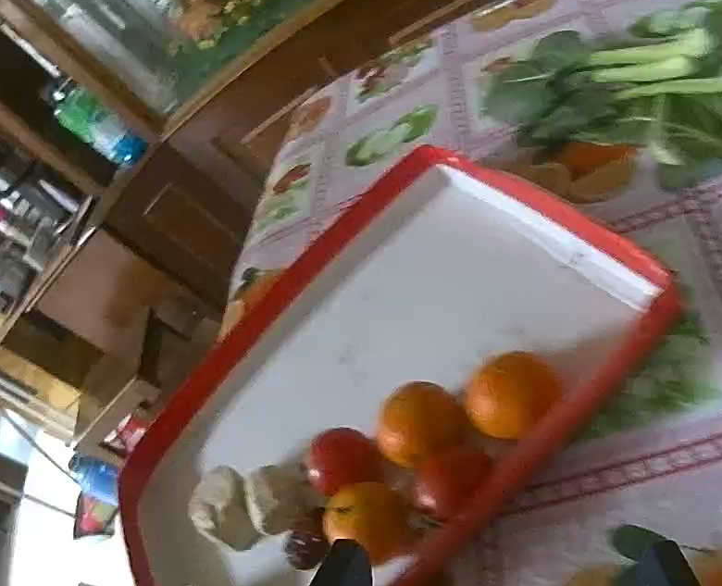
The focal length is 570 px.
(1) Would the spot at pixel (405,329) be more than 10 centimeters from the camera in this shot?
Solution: yes
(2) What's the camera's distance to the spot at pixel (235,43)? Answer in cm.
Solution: About 116.9 centimeters from the camera.
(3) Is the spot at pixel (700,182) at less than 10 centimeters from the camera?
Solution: no
